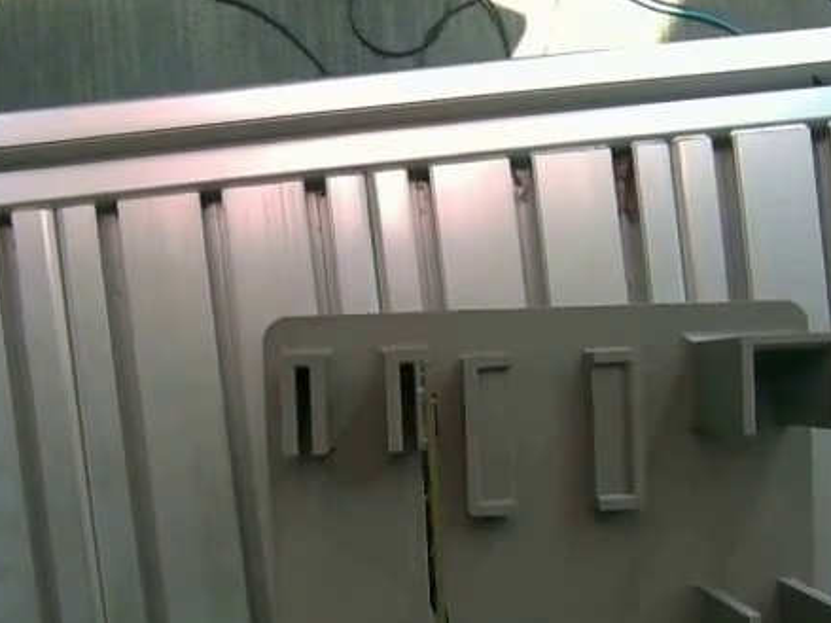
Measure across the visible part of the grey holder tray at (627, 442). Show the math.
True size ≈ 20.6 cm
Opposite edges: (271, 546), (813, 540)
Size in pixels = √((813 − 271)² + (546 − 540)²) = 542 px
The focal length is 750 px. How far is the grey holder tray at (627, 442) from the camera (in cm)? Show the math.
Distance from the camera = focal length × true size ÷ size in pixels = 750 × 20.6 ÷ 542 = 28.5 cm
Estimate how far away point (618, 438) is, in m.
0.273
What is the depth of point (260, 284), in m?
0.285
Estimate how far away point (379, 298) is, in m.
0.287
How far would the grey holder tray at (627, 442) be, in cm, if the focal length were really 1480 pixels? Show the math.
Distance from the camera = focal length × true size ÷ size in pixels = 1480 × 20.6 ÷ 542 = 56.3 cm
